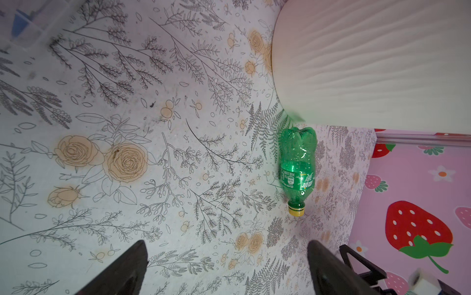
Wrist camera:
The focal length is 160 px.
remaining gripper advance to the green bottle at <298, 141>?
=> Only counting the approach direction, the green bottle at <298, 141> is forward of the fingertip plane by 19.7 cm.
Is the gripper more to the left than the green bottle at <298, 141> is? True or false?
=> true
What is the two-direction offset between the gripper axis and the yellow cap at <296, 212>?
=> The alignment correction needed for the yellow cap at <296, 212> in the tool frame is 13.8 cm to the right and 15.3 cm down.
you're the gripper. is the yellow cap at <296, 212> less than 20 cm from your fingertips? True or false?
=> false
